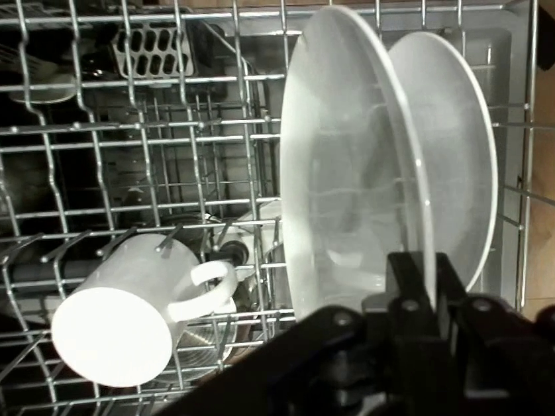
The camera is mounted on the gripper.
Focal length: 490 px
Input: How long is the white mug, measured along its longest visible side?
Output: About 12.1 cm
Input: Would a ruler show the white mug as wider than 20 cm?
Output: No
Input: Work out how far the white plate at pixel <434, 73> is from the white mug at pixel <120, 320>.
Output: About 26.5 cm
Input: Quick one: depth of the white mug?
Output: About 32.6 cm
